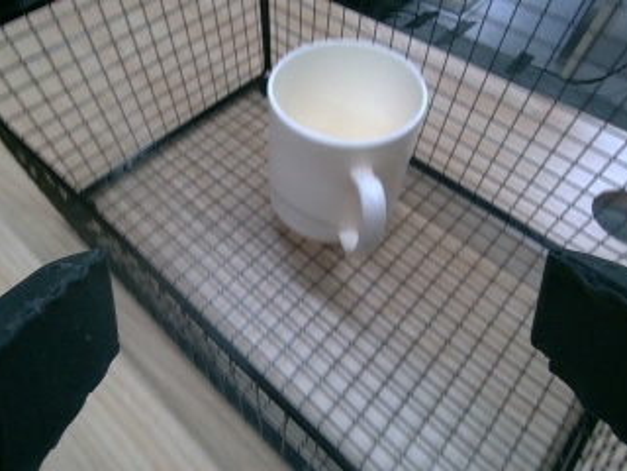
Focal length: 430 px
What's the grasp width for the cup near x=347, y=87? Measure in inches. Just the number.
2.8
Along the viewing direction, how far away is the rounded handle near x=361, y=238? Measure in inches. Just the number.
7.9
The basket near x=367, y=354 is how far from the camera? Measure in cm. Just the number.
23.8
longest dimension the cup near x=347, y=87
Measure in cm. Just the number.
11.4
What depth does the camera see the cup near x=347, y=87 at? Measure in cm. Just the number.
25.6
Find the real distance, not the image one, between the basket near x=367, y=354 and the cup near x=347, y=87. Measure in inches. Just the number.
6.2
